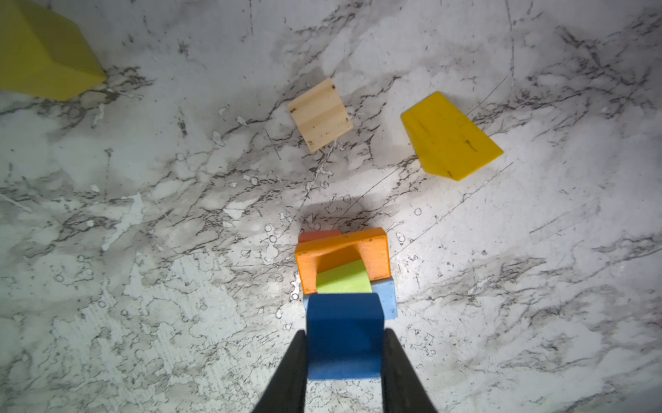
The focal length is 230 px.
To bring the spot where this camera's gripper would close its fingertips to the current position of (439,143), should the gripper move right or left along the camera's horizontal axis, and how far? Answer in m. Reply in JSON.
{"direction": "right", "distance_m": 0.059}

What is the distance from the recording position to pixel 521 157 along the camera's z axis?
6.60 inches

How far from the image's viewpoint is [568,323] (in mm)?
209

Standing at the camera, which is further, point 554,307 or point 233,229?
point 554,307

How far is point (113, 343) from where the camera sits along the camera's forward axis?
0.587ft

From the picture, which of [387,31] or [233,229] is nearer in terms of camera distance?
[387,31]

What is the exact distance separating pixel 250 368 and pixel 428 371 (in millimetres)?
157

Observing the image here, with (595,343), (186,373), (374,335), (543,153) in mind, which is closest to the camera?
(374,335)

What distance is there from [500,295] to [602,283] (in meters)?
0.09

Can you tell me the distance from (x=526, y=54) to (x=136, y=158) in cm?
25.9

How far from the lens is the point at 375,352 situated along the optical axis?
3.53 inches

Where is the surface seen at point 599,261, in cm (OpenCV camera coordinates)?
(21.9, 3.9, 19.5)

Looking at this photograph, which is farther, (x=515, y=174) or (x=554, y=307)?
(x=554, y=307)

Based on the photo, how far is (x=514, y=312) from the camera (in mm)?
202

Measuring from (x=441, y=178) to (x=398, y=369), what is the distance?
0.424ft

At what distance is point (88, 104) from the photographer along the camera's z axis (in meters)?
0.14

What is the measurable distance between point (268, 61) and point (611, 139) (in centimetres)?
24.6

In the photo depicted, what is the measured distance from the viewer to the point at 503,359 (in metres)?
0.21

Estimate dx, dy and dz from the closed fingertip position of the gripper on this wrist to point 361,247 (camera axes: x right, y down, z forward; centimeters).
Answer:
(1.4, -3.0, 4.9)

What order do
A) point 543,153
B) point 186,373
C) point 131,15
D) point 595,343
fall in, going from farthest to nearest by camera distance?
point 595,343 > point 186,373 > point 543,153 > point 131,15

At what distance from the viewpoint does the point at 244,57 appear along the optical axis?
13.9cm

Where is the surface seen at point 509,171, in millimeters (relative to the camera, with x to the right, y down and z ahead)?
(123, -28, 169)

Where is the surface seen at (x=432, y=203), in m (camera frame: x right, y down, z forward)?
(0.068, -0.006, 0.171)

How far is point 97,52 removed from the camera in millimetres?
133

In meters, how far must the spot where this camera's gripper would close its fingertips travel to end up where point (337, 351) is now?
0.005

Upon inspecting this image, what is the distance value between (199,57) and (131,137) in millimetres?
64

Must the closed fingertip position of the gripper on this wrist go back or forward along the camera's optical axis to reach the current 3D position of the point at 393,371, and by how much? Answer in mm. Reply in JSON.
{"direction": "back", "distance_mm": 23}
